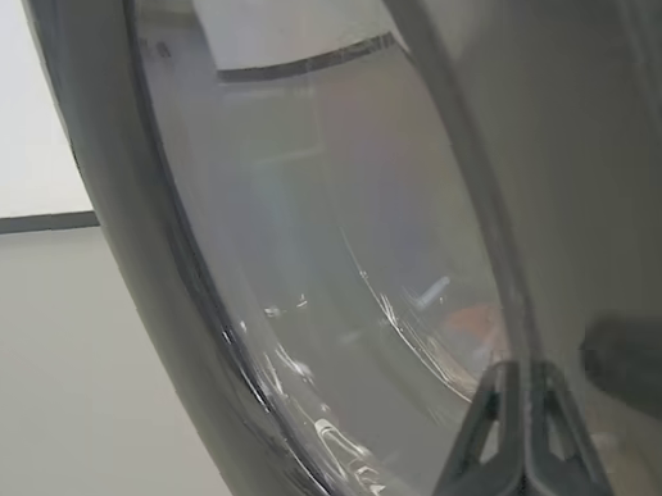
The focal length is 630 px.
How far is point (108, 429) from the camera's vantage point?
2.953ft

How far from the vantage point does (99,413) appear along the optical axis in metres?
0.939

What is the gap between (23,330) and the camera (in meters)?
1.168

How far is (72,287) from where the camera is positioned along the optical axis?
1.258 metres

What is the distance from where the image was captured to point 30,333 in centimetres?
115.9
